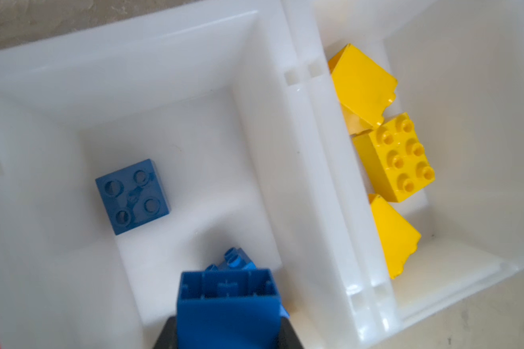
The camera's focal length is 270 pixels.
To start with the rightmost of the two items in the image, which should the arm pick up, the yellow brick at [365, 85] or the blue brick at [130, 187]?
the yellow brick
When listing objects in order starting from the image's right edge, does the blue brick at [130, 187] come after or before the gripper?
after
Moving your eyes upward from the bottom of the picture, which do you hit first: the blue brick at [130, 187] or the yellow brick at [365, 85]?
the blue brick
